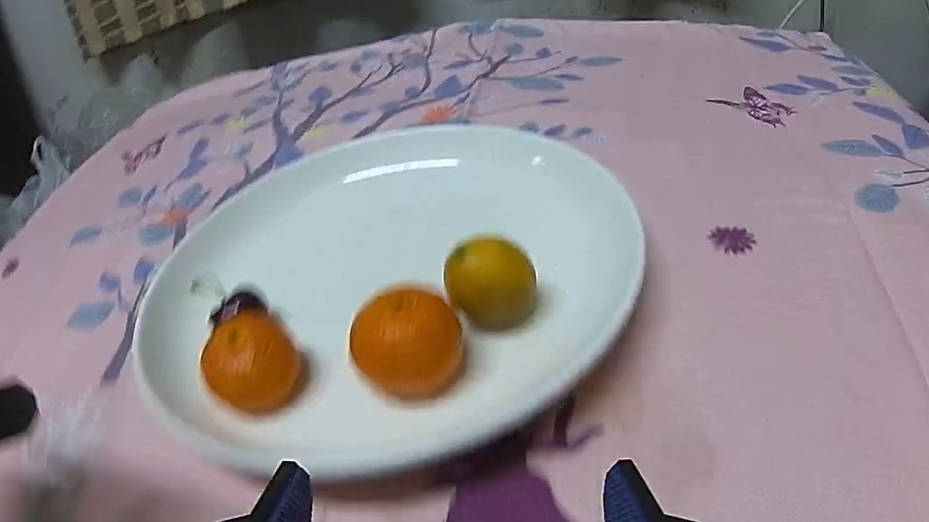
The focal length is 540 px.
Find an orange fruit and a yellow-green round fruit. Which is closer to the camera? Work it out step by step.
Orange fruit: at (404, 338), depth: about 20.0 cm
Yellow-green round fruit: at (488, 274), depth: about 22.0 cm
Comparison: 20.0 < 22.0
Answer: orange fruit
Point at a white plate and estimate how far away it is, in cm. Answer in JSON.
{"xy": [370, 214], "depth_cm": 32.7}
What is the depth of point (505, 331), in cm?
23.8
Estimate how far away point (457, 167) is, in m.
0.33
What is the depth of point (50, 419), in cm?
25.5
